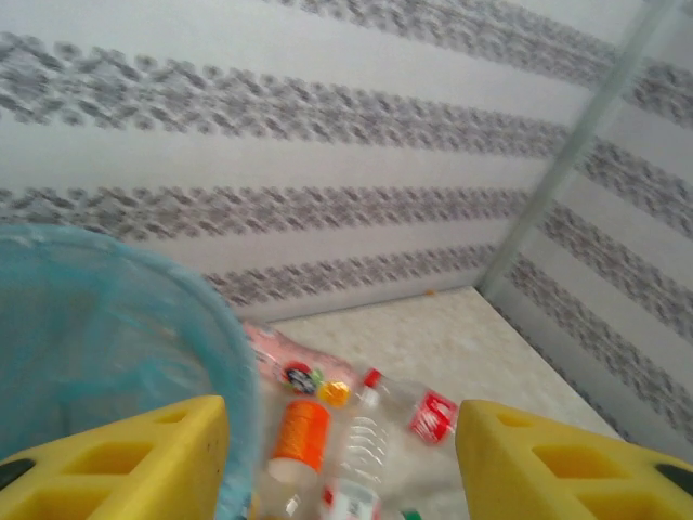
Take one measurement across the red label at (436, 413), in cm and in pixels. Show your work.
True span ≈ 6.3 cm
Opposite edges: (423, 439), (446, 397)
Span in the image = √((446 − 423)² + (439 − 397)²) = 48 px
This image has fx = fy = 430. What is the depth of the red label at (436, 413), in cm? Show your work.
Depth = focal length × true span ÷ span in the image = 430 × 6.3 ÷ 48 = 56.4 cm
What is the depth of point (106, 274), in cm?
29.3
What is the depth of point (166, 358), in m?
0.259
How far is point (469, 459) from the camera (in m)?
0.087
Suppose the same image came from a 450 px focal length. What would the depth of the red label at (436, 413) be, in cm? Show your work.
Depth = focal length × true span ÷ span in the image = 450 × 6.3 ÷ 48 = 59.1 cm
